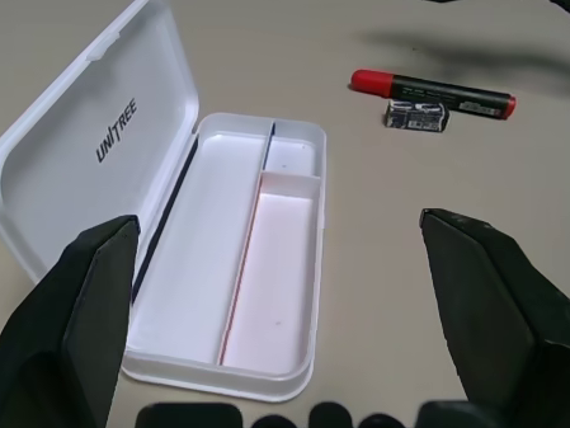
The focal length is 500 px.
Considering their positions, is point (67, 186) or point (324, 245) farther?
point (324, 245)

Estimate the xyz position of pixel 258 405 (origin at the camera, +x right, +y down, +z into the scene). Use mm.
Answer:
(-11, 75, 197)

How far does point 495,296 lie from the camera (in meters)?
0.09

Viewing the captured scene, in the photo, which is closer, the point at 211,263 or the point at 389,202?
the point at 211,263

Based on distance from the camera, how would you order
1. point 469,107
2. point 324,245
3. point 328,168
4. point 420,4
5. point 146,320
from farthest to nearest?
point 420,4, point 469,107, point 328,168, point 324,245, point 146,320

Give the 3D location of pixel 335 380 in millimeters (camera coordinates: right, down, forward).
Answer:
(20, 68, 209)

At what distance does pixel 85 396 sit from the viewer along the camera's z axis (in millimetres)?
81

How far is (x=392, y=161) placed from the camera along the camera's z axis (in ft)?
1.12

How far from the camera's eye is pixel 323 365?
214 mm

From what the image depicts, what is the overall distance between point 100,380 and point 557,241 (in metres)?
0.28

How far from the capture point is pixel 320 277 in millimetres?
249

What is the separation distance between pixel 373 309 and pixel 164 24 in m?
0.20

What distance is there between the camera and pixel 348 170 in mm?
326

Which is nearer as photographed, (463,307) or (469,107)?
(463,307)

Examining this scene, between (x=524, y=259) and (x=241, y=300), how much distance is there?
0.15m

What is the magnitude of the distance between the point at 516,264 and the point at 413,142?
28.2cm

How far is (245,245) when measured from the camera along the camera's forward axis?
25.3cm

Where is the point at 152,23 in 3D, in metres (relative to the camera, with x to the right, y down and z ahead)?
(-0.074, -0.108, 0.275)

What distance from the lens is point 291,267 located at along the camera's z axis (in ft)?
0.82

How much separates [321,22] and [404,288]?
360 millimetres

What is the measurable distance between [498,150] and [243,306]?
0.774 ft

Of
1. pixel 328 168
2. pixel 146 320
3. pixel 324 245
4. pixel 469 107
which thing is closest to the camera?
pixel 146 320

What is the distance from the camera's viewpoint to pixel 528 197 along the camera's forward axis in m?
0.33
